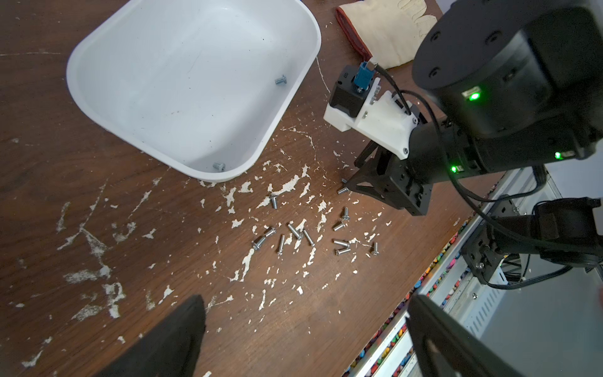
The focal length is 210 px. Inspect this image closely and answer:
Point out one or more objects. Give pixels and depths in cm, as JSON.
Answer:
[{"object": "loose screws", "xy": [300, 233], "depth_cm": 27.0}]

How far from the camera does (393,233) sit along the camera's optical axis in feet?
1.067

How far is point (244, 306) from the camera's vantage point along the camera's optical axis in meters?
0.231

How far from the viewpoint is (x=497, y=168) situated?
15.3 centimetres

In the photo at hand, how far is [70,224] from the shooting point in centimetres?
19.3

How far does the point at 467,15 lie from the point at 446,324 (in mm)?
141

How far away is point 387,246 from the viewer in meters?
0.316

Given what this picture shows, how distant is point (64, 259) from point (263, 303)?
0.185 meters

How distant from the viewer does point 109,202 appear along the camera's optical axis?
0.206 metres

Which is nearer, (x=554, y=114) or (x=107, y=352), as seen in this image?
(x=554, y=114)

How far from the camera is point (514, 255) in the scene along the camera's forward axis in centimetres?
42.0

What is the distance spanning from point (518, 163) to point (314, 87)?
25.5 centimetres

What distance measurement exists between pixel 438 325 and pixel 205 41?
1.122 ft

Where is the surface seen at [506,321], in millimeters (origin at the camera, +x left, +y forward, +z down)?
(-357, 373, 225)

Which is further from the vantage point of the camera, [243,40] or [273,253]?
[243,40]

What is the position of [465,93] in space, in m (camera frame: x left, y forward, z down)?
(-0.083, 0.108, -0.045)

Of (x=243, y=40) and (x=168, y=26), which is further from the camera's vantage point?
(x=243, y=40)

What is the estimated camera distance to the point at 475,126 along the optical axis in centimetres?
12.5
